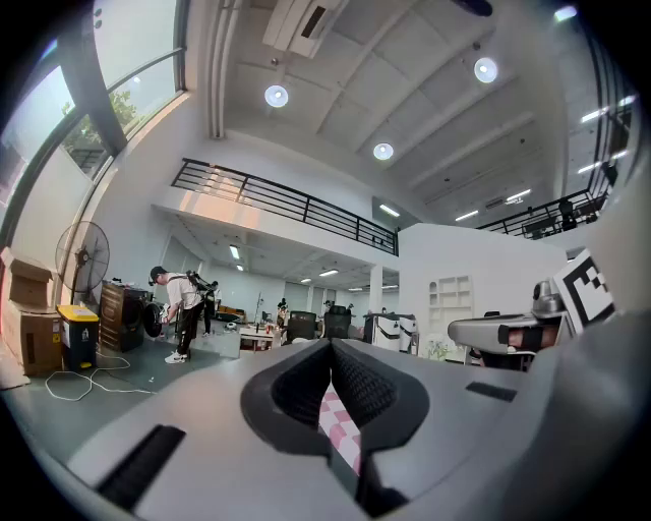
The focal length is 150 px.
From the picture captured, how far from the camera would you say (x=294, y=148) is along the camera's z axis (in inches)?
138.61

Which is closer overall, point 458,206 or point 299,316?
point 299,316

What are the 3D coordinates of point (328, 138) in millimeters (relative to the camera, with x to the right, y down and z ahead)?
(-23, -3976, 4148)

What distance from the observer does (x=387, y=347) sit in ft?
8.785

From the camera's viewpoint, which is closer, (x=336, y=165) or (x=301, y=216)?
(x=301, y=216)

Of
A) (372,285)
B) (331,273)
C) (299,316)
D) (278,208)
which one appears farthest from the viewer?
(331,273)

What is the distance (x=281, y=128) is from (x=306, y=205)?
2.526 meters

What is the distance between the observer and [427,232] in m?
3.711

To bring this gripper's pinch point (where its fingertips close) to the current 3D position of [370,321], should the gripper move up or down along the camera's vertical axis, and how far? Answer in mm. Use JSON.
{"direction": "down", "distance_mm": 1173}

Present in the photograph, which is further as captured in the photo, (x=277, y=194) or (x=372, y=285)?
(x=372, y=285)

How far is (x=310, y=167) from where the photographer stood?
3.829m

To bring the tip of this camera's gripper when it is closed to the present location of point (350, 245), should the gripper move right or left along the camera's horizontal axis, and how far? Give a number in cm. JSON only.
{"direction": "right", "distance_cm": 51.2}

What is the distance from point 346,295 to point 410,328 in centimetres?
399.8

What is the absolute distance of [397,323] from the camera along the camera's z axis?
2.913m

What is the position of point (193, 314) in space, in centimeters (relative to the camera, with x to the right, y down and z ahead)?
(-331.2, 127.2, 297.3)

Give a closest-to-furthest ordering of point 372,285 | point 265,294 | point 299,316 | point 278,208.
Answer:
point 299,316 → point 278,208 → point 372,285 → point 265,294

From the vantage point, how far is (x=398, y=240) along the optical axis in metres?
4.579

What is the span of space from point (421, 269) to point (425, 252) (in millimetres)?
441

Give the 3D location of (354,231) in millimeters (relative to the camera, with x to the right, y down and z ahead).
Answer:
(698, -862, 4104)

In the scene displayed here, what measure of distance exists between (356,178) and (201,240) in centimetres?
522.7

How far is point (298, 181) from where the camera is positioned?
3575 millimetres

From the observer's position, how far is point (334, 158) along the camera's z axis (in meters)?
4.078

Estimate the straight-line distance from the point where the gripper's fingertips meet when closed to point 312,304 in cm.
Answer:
636.9

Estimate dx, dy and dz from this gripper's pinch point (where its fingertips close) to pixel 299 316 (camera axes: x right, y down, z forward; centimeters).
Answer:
(-51.7, 88.7, 247.7)

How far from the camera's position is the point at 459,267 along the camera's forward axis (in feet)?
9.240

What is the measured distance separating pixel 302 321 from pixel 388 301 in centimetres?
460.4

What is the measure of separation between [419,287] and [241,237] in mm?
4648
